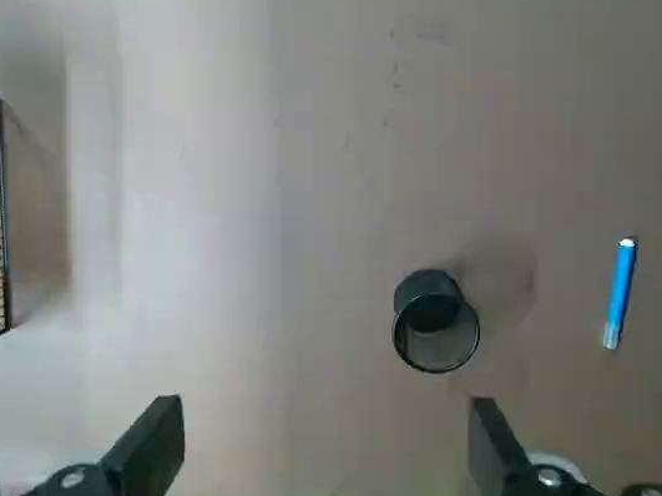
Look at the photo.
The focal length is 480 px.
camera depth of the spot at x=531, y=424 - 24.0 inches
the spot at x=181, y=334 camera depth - 25.1 inches
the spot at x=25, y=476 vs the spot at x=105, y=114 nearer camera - the spot at x=105, y=114
